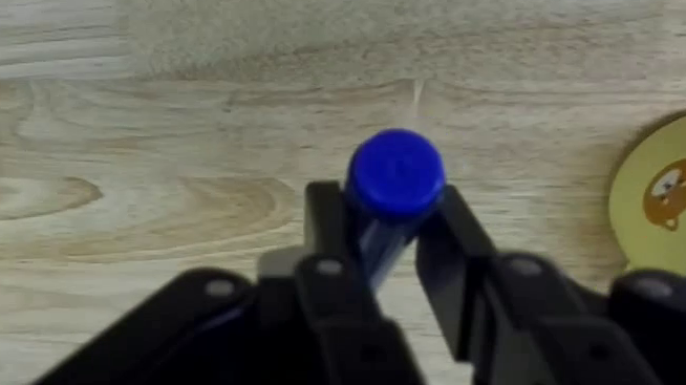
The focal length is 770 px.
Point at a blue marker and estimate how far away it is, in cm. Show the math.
Position in the image: (395, 171)
Opposite edges: (347, 175), (418, 226)
Size in pixels = √((418 - 347)² + (226 - 175)²) = 87 px
Physical size ≈ 1.7 cm
Depth = focal length · physical size / size in pixels = 770 · 1.7 / 87 = 15.0 cm
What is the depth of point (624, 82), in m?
0.334
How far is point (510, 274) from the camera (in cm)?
12.6
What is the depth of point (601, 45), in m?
0.326
